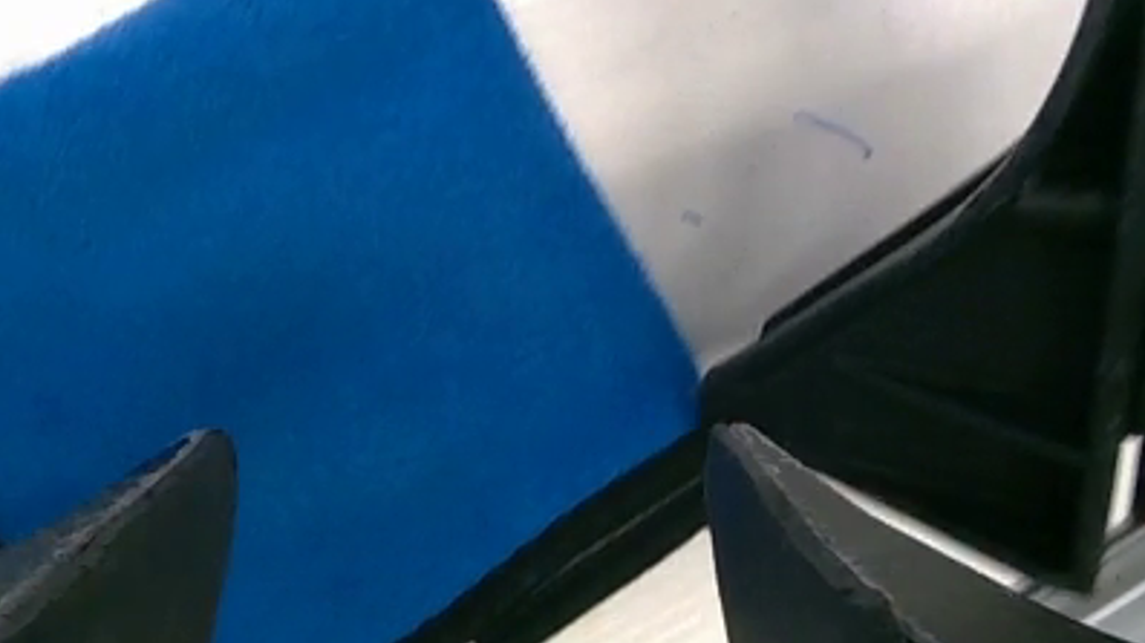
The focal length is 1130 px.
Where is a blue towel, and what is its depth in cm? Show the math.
Location: (232, 338)
Endpoints: (70, 51), (475, 587)
Span in the image = √((475 - 70)² + (587 - 51)²) = 672 px
Actual span ≈ 12.7 cm
Distance from the camera = focal length × actual span / span in the image = 1130 × 12.7 / 672 = 21.4 cm
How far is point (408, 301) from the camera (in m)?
0.219
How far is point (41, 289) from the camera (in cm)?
19.3
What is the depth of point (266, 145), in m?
0.205
